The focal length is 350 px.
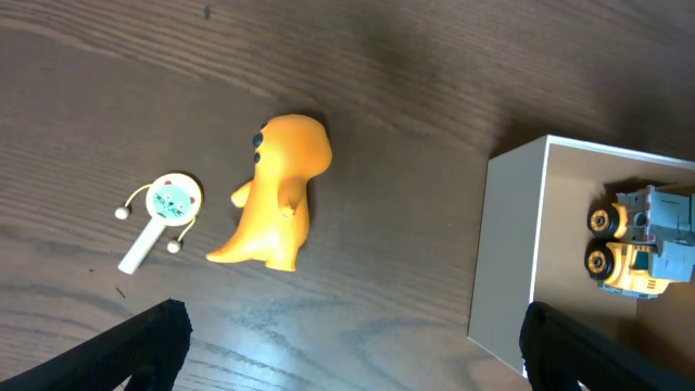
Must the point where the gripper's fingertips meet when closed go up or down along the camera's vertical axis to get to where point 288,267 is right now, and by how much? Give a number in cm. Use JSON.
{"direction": "down", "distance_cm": 2.7}

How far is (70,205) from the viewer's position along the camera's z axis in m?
0.333

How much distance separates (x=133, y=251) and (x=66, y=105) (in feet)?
0.526

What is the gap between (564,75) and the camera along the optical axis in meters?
0.396

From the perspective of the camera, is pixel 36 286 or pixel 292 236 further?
pixel 36 286

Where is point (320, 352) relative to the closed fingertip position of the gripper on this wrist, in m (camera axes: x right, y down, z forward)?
(-0.028, 0.118, 0.246)

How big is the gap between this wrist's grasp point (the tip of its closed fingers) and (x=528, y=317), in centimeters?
4.7

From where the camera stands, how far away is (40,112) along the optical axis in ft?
1.114

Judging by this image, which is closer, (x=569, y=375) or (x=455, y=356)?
(x=569, y=375)

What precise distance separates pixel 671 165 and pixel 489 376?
0.249 m

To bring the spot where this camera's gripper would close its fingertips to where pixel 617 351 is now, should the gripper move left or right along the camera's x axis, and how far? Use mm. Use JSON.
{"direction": "right", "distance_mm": 50}

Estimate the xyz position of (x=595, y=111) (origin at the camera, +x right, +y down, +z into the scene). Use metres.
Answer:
(0.276, -0.095, 0.395)

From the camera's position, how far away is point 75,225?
13.06 inches

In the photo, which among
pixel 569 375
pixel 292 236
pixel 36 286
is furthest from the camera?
pixel 36 286

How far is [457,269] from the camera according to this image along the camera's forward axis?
36.1 cm

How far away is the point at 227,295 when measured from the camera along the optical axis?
1.109 ft

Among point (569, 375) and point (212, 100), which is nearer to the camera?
point (569, 375)

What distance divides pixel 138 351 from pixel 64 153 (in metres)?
0.356

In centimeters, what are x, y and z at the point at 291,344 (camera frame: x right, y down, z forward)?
(-5.7, 14.4, 33.9)

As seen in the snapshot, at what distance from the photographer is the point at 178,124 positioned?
0.350 meters

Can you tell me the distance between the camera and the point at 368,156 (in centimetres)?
36.5

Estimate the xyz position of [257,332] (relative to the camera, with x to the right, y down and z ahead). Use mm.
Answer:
(-89, 131, 337)

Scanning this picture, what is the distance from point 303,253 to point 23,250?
260mm

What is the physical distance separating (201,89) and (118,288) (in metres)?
0.208

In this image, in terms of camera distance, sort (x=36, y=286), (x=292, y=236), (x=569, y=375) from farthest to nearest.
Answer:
(x=36, y=286)
(x=292, y=236)
(x=569, y=375)

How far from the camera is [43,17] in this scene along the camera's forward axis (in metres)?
0.350

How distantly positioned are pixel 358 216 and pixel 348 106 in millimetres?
115
